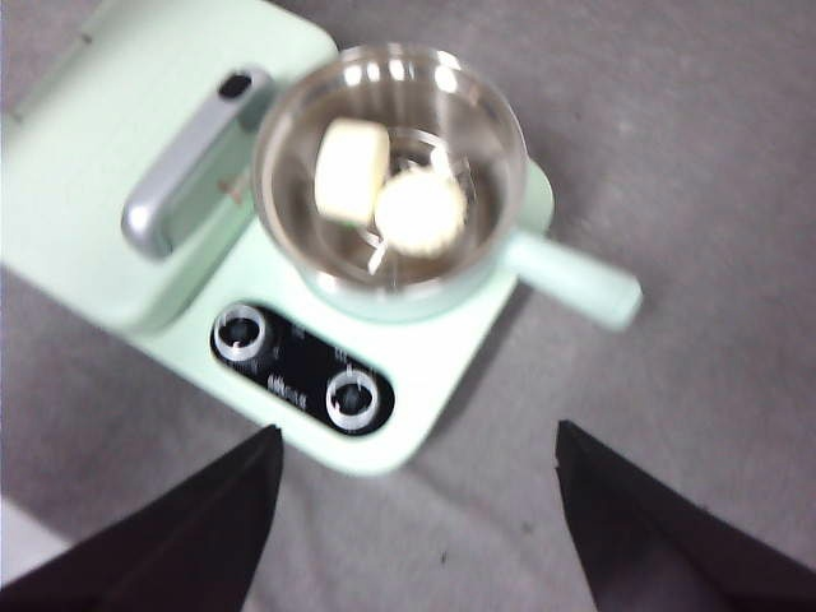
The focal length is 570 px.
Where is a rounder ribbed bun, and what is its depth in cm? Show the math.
Position in the image: (421, 211)
Edge pixels: (399, 253), (441, 174)
Size in pixels = √((441 - 399)² + (253 - 174)²) = 89 px
Actual size ≈ 5.4 cm
Distance = focal length · actual size / size in pixels = 570 · 5.4 / 89 = 34.6 cm
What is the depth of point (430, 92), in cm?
34.2
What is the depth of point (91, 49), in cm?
40.5
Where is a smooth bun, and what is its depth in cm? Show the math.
Position in the image: (349, 168)
Edge pixels: (340, 221), (362, 121)
Size in pixels = √((362 - 340)² + (221 - 121)²) = 102 px
Actual size ≈ 6.1 cm
Distance = focal length · actual size / size in pixels = 570 · 6.1 / 102 = 34.1 cm
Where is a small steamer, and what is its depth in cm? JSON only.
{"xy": [491, 121], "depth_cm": 31.4}
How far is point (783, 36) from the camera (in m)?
0.51
